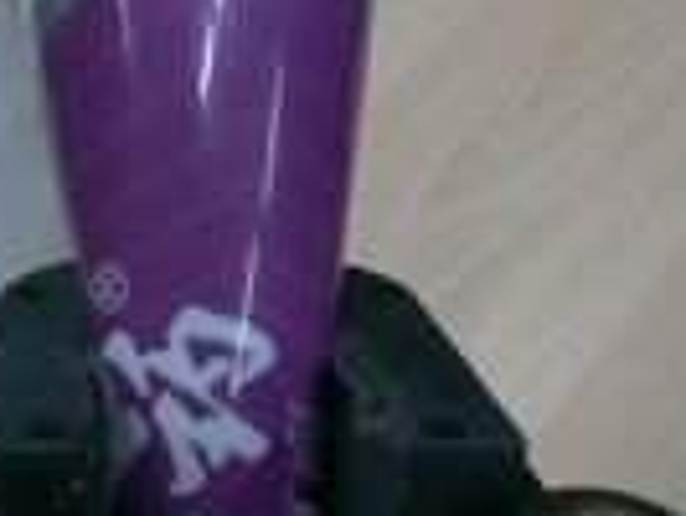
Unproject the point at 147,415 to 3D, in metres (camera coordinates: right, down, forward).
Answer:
(-0.015, 0.012, 0.084)

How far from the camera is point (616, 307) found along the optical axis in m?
0.338

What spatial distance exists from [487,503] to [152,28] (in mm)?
41

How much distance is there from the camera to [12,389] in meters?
0.078

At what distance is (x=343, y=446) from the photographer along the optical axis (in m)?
0.087

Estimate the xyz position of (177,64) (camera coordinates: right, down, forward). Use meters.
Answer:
(-0.012, -0.014, 0.083)

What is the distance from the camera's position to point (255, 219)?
0.277 ft

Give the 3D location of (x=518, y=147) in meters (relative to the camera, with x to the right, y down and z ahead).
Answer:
(0.053, -0.035, 0.375)

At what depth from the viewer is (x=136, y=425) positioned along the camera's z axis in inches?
3.32

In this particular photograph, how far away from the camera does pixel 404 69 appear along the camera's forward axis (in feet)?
1.290

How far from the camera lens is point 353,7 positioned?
0.089 metres

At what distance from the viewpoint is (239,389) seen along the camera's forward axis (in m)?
0.084

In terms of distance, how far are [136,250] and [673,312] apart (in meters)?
0.276

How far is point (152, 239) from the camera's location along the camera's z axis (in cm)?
8.4
